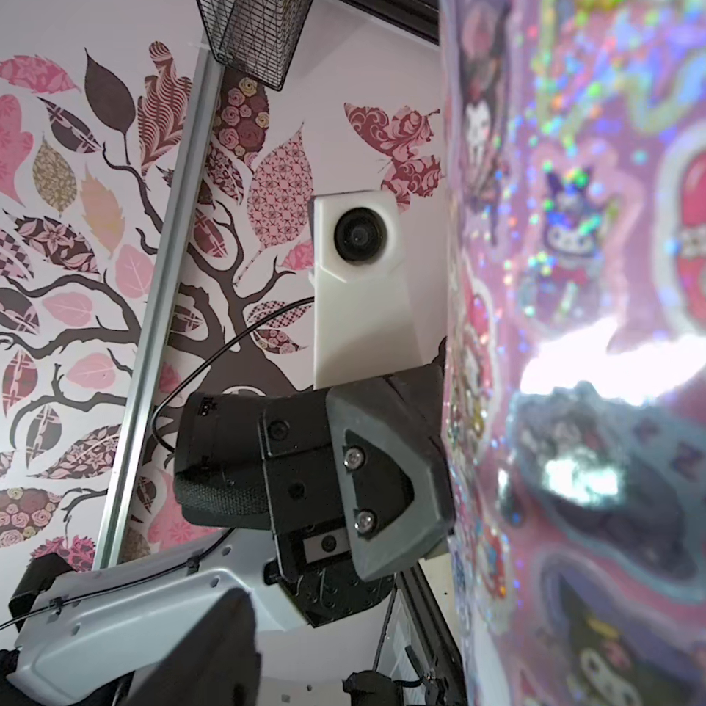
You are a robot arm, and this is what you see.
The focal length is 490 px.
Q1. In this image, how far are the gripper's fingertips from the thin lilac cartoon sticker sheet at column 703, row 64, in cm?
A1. 9.2 cm

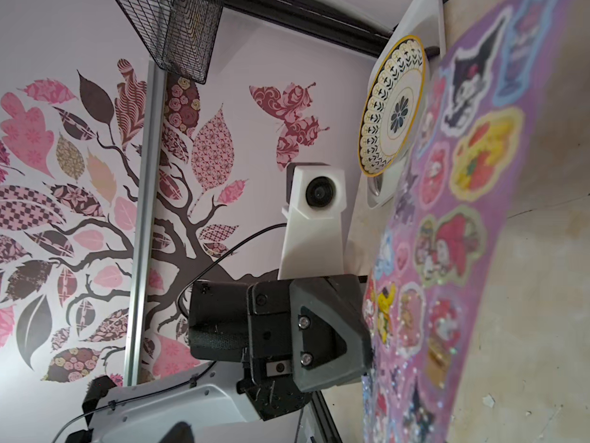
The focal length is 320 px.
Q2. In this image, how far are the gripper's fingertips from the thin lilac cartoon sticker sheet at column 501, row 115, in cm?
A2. 9.2 cm

